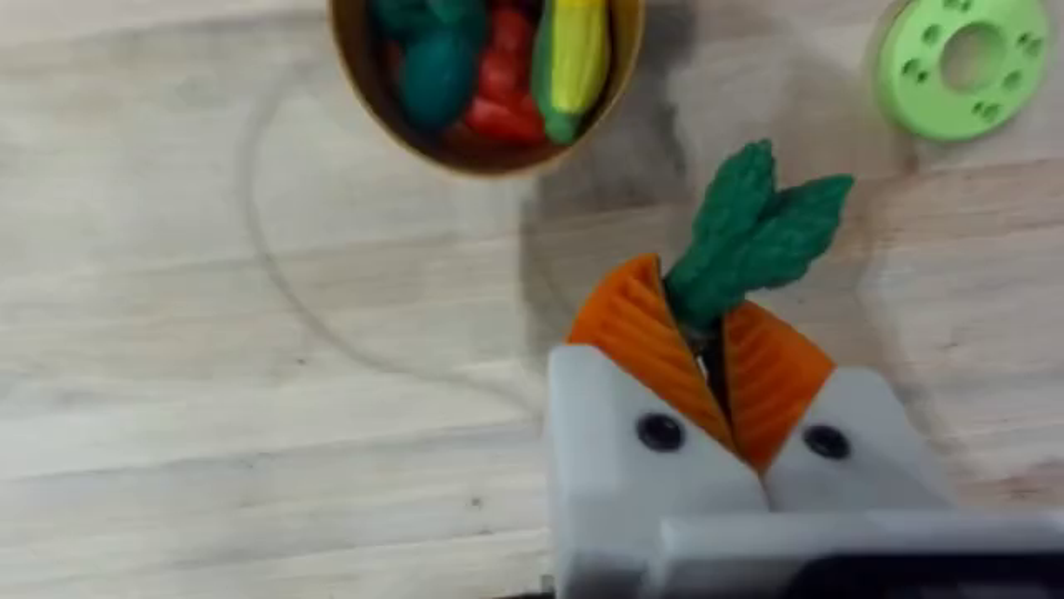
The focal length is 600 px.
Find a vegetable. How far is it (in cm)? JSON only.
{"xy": [571, 55], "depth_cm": 29.6}
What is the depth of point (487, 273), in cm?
40.0
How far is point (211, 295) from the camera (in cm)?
40.2
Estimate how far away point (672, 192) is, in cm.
39.2
